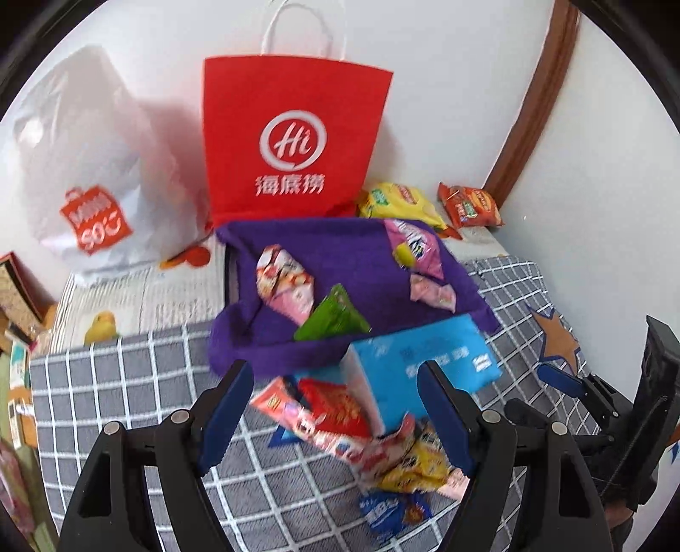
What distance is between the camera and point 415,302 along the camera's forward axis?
1.135 ft

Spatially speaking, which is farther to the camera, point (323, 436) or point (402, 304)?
point (402, 304)

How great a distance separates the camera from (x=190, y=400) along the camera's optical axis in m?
0.21

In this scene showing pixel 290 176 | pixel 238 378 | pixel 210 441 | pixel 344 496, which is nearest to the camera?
pixel 210 441

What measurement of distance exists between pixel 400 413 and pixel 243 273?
0.25 meters

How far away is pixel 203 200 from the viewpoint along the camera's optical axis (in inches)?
13.83

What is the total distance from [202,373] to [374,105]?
376 millimetres

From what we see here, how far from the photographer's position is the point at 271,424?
0.22 m

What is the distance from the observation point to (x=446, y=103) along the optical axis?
38.9 cm

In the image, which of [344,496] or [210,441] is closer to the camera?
[210,441]

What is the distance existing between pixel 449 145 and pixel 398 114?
163 millimetres

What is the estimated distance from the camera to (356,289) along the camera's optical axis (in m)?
0.35

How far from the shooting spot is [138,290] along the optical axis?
0.28 metres

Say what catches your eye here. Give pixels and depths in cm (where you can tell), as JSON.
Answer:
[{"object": "purple cloth-lined tray", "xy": [340, 254], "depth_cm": 38.5}, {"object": "blue tissue pack", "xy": [421, 361]}, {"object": "red paper bag", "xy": [293, 139], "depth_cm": 28.6}, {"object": "red packet", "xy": [336, 412], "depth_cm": 20.1}, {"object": "white plastic bag", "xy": [85, 178]}]

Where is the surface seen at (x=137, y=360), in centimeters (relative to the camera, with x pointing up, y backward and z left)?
(-7.1, -21.9, 21.5)

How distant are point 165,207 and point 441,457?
0.41 m

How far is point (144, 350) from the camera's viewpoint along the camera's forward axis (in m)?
0.23

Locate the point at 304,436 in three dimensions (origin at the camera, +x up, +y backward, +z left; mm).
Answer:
(-128, -211, 28)
